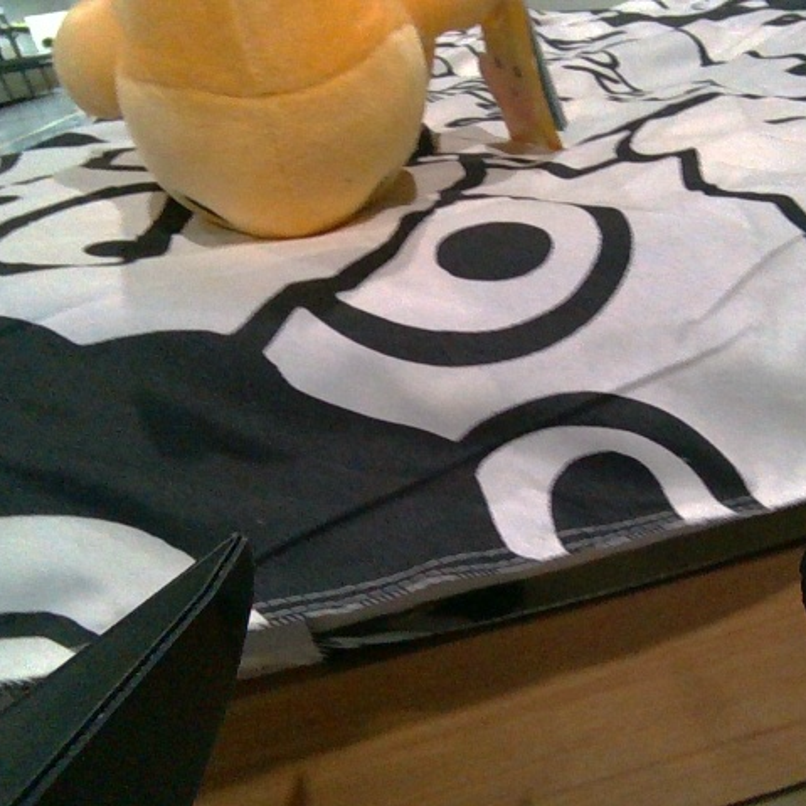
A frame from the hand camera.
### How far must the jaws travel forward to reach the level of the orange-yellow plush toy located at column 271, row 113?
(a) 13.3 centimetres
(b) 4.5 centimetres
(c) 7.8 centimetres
(a)

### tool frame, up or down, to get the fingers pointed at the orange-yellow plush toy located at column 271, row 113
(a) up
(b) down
(a)

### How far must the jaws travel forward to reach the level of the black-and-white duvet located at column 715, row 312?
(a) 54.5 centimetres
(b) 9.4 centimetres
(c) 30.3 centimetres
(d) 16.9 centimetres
(b)

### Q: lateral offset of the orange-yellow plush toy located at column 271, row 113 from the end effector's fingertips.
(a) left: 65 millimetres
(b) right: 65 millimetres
(a)

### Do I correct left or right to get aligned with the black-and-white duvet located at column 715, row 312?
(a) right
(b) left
(a)

